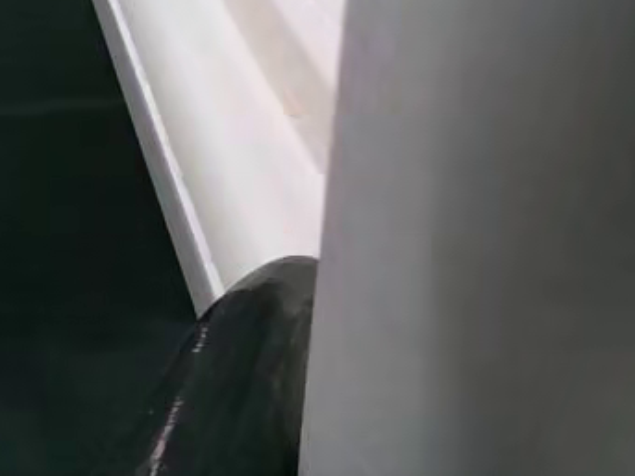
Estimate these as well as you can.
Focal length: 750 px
extra camera distance the spot at pixel (234,139) compared to the spot at pixel (513,356) (cm) = 16.8
the spot at pixel (471,137) depth estimate (cm) = 6.4
the spot at pixel (6,365) distance from lens (cm) = 18.1
the spot at pixel (471,137) to the spot at pixel (445,71) straight line (cm) = 1.1
the spot at pixel (82,254) ↔ the spot at pixel (513,356) distance (cm) = 16.8
the spot at pixel (528,0) depth from viewpoint (cm) = 6.1
